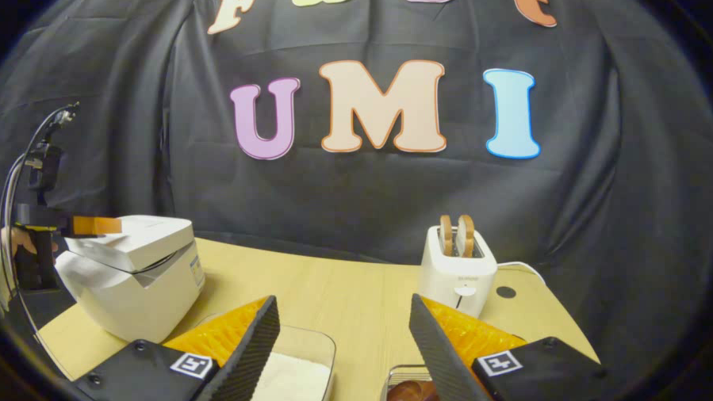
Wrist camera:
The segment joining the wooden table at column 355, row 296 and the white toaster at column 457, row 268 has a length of 27.2 centimetres.
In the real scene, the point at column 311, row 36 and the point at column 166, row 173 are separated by 85.5 centimetres, point to point.
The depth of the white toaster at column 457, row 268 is 41.9 centimetres.
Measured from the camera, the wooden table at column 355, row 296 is 57.9 centimetres away.
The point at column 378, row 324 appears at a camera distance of 47.8 centimetres.
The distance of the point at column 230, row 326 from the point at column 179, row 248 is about 40.6 centimetres.
